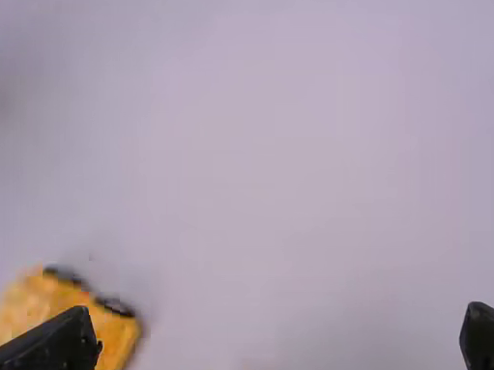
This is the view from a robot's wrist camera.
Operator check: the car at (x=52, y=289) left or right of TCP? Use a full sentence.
Horizontally, the car at (x=52, y=289) is offset from the gripper to the left.
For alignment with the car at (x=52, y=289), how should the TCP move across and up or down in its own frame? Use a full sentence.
In the gripper's own frame, pointing the fingers straight at the car at (x=52, y=289) calls for a shift of 0.137 m left and 0.083 m down.
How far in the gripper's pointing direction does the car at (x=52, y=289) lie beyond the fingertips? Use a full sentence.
The fingertips would draw even with the car at (x=52, y=289) after a forward move of 0.108 m.
